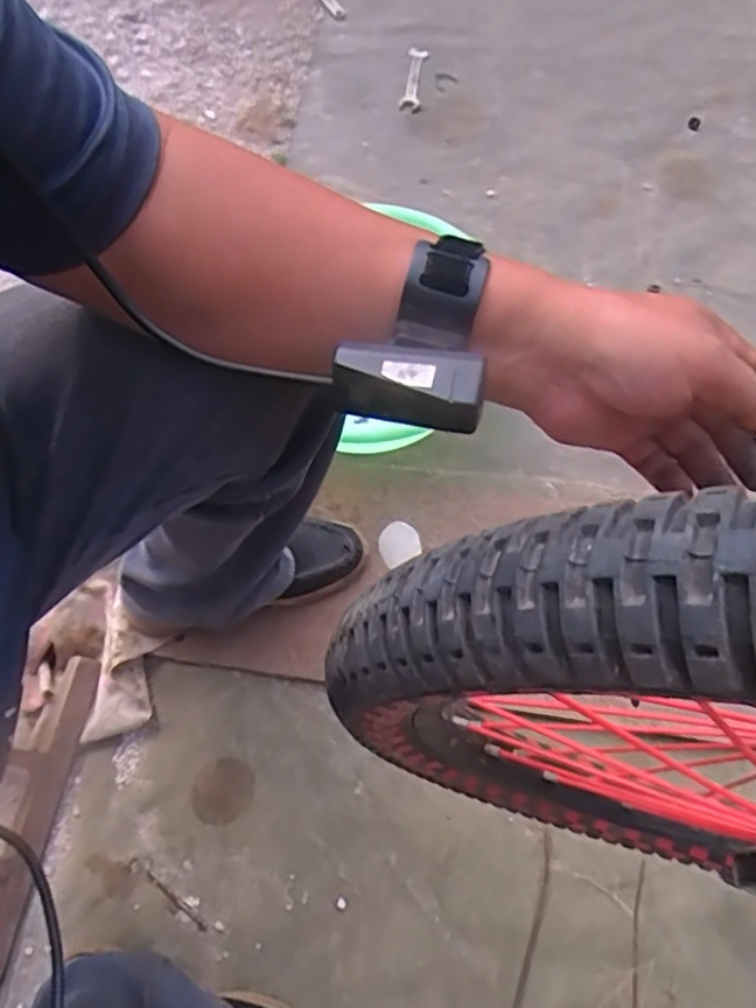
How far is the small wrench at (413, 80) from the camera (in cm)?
134.5
